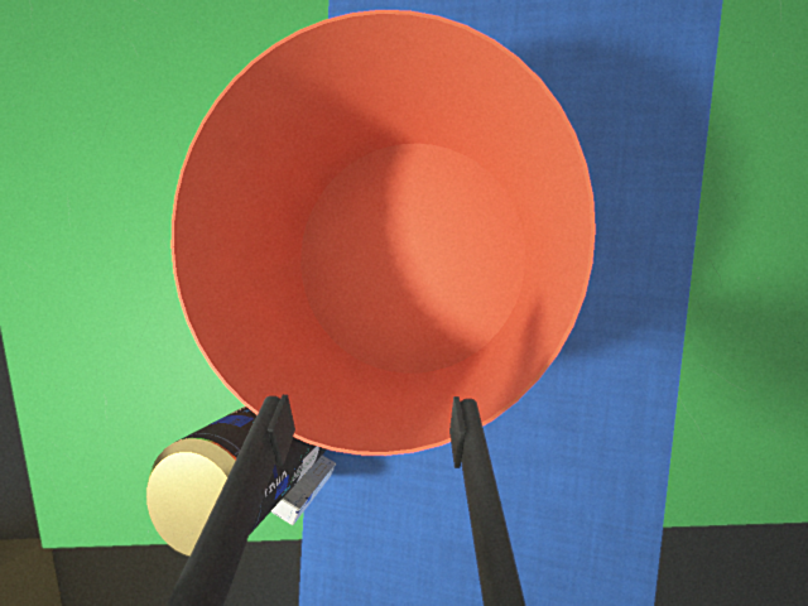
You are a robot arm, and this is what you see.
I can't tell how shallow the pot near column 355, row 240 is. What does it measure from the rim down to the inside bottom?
~4.3 inches
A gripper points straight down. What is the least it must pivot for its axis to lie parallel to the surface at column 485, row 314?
~90°
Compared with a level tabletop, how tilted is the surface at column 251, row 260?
~86°
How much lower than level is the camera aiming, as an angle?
~78°
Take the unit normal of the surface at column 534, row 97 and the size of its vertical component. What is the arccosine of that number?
~89°
